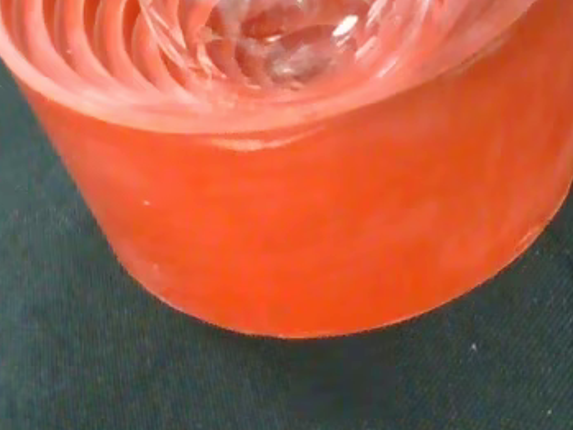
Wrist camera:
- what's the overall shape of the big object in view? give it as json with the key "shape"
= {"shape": "round"}
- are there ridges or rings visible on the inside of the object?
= yes, there are
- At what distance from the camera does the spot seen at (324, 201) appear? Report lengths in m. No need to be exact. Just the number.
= 0.14
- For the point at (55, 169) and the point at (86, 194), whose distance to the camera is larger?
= point at (55, 169)
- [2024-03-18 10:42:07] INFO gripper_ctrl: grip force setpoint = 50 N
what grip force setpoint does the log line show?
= the log line shows a grip force setpoint of 50 N.
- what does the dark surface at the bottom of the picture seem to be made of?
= woven fabric
